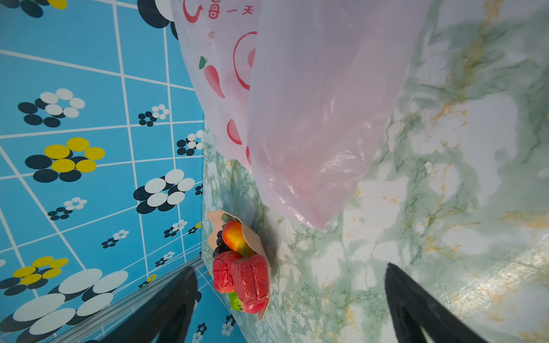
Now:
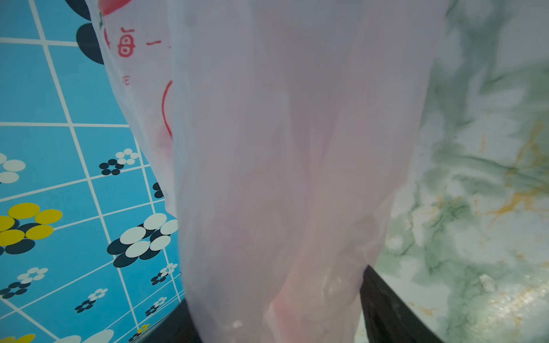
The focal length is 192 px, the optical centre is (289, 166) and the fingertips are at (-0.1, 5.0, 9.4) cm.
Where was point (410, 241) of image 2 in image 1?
[386, 150]
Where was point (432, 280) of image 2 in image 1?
[398, 175]
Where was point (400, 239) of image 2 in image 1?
[379, 150]
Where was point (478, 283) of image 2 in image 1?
[423, 169]
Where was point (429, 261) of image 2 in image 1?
[396, 162]
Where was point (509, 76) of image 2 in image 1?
[443, 33]
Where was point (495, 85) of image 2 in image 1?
[436, 39]
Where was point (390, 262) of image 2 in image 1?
[372, 170]
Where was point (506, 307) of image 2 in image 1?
[437, 181]
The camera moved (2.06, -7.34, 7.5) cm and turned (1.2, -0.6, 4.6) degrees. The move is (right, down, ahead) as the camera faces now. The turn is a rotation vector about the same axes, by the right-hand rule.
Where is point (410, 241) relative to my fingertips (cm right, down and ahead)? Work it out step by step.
Same point in image 1: (386, 150)
Lens distortion: small
Corrected for the turn = (386, 150) rotated by (-1.2, 0.6, -4.6) degrees = (387, 146)
Shift in y = 146 − 241 = -95 px
Pixels from centre = 146 − 166 = -20 px
Depth = (focal length × move down − pixels from centre × move ahead) / shift = (192 × (-7.34) − (-20) × 7.5) / (-95) = (-1409.28 − (-150)) / (-95) = -1259.28 / (-95) = 13.3 cm
Right of the camera ≈ 8.3 cm
Down from the camera ≈ 4.9 cm
Offset = (right, down, depth) − fingertips = (8.3, 4.9, 13.3) − (-0.1, 5.0, 9.4) = (8.4, -0.1, 3.9) cm
Between the fingers? no
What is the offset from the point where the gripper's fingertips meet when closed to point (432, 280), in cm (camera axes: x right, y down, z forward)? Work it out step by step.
Same point in image 1: (398, 175)
Lens distortion: small
Corrected for the turn = (398, 175) rotated by (-1.2, 0.6, -4.6) degrees = (401, 170)
Shift in y = 170 − 280 = -110 px
Pixels from centre = 170 − 166 = 4 px
Depth = (focal length × move down − pixels from centre × move ahead) / shift = (192 × (-7.34) − 4 × 7.5) / (-110) = (-1409.28 − 30) / (-110) = -1439.28 / (-110) = 13.1 cm
Right of the camera ≈ 9.7 cm
Down from the camera ≈ 7.3 cm
Offset = (right, down, depth) − fingertips = (9.7, 7.3, 13.1) − (-0.1, 5.0, 9.4) = (9.8, 2.3, 3.7) cm
Between the fingers? no
